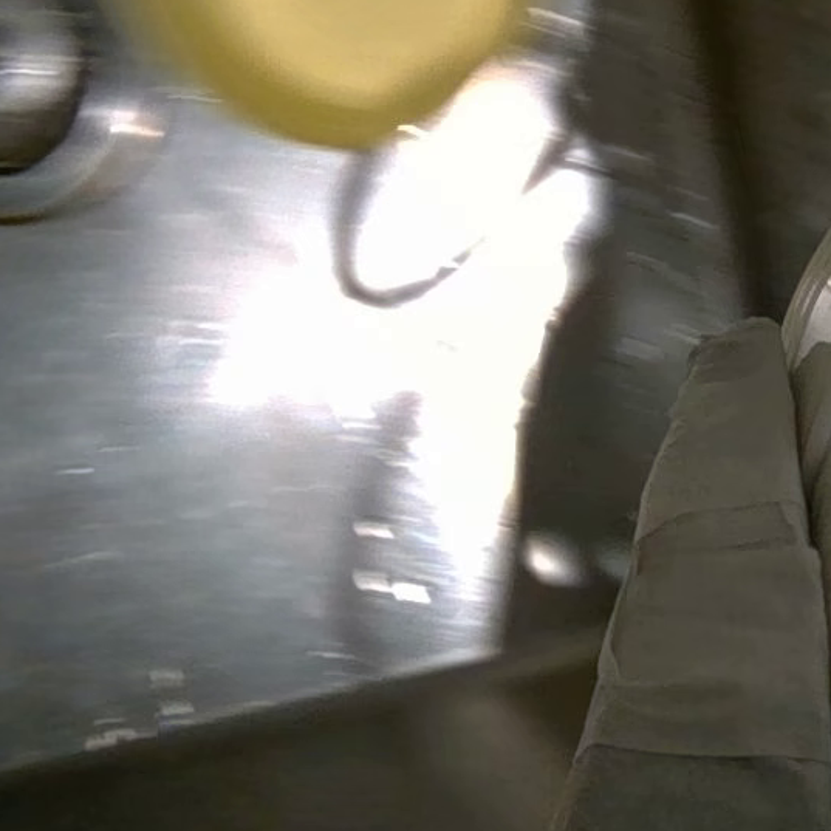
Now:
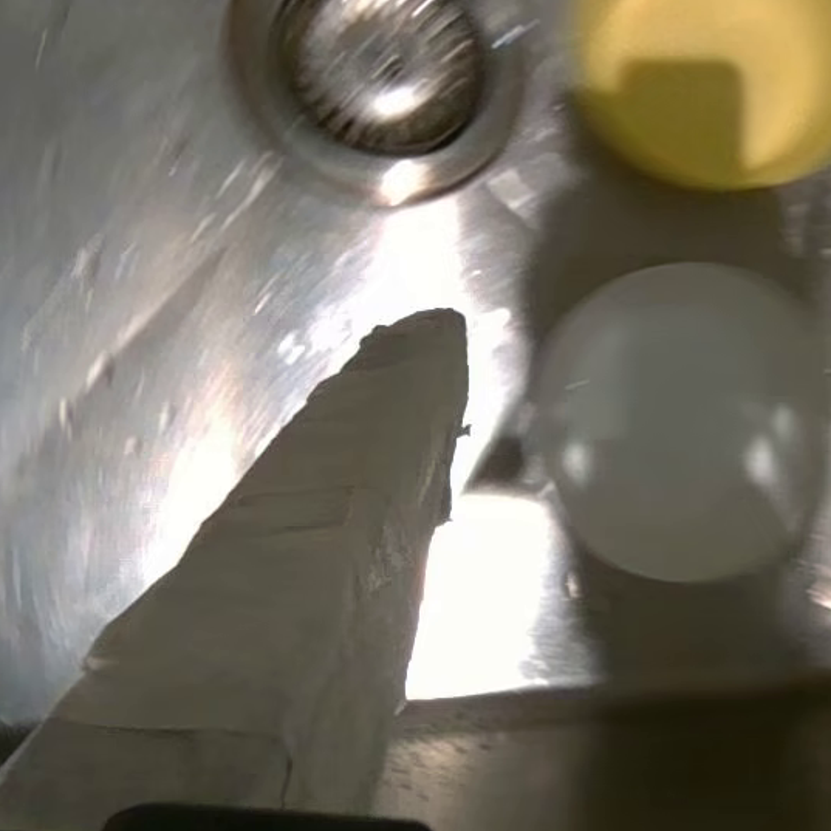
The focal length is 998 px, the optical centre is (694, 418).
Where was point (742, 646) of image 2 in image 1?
[560, 590]
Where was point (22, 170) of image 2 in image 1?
out of view
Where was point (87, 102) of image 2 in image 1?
out of view
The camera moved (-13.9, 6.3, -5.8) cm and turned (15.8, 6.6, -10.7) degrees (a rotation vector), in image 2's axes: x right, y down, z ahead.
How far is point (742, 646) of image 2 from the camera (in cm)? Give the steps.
Match in image 1: (560, 590)
Lens distortion: small
Without the rotation = (560, 590) rotated by (-15.8, -6.6, 10.7) degrees = (362, 859)
Disparity in x = 362 − 742 = -380 px
Pixels from centre = 362 − 694 = -332 px
Depth = (focal length × move right − pixels from centre × move ahead) / disparity = (998 × (-13.9) − (-332) × (-5.8)) / (-380) = (-13872.2 − 1925.6) / (-380) = -15797.8 / (-380) = 41.6 cm
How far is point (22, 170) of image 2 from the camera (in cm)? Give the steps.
Match in image 1: out of view, so can't triangulate
Depth by eye ≈ 36.8 cm
